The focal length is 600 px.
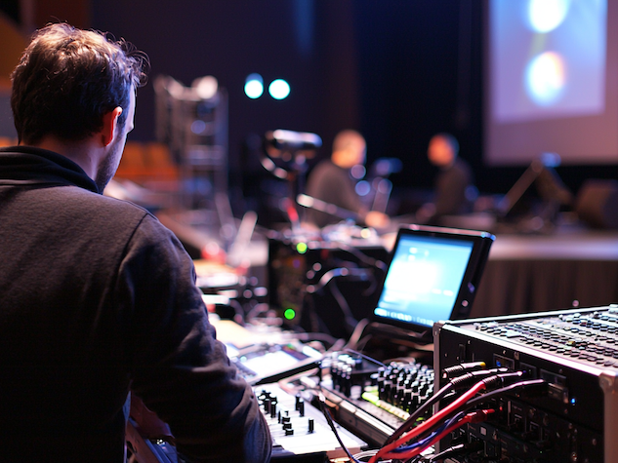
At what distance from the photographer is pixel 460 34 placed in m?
9.78

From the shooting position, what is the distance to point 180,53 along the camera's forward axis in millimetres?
11002

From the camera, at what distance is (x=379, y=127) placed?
11262 millimetres

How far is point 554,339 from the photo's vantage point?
0.94 meters

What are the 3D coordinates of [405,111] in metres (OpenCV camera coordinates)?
(1.76, -2.19, 11.00)

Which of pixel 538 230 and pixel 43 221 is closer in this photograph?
pixel 43 221

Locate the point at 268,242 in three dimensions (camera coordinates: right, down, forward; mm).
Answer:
(-151, 40, 2264)

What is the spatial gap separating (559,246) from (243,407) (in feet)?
14.9

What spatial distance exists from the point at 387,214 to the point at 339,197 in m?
4.77

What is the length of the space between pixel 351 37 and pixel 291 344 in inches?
395

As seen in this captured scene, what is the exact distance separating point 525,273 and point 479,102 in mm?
6195

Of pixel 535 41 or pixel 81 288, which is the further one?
pixel 535 41

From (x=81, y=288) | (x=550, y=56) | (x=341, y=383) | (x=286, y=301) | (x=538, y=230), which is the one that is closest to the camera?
(x=81, y=288)

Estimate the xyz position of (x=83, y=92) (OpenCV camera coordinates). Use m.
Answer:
(-0.35, -0.21, 0.92)

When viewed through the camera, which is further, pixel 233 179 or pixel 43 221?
pixel 233 179

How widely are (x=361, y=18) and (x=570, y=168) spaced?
4690 millimetres

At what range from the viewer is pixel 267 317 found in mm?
2243

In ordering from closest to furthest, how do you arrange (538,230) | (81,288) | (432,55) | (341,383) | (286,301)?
1. (81,288)
2. (341,383)
3. (286,301)
4. (538,230)
5. (432,55)

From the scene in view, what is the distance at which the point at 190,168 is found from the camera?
5475 mm

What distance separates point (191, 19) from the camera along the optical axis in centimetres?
1099

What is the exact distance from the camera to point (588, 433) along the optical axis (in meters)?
0.76

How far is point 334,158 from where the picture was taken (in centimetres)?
474

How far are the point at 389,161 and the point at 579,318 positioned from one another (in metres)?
10.2
